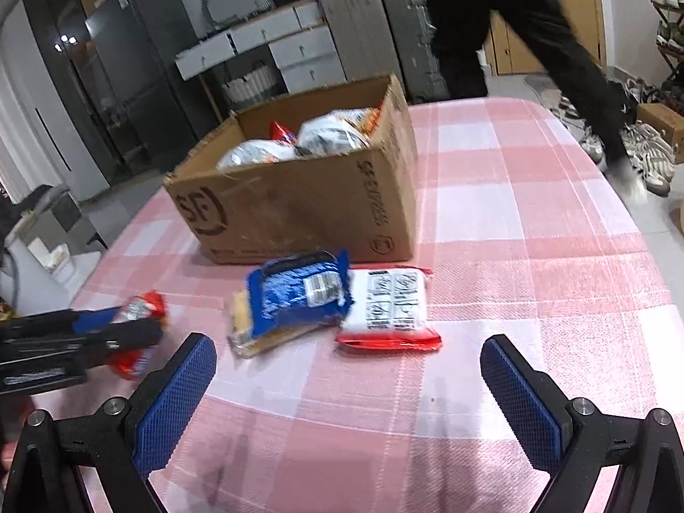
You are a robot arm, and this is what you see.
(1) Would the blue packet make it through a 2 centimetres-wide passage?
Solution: Nope
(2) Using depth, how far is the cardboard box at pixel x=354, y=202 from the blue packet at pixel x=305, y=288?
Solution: About 6.6 centimetres
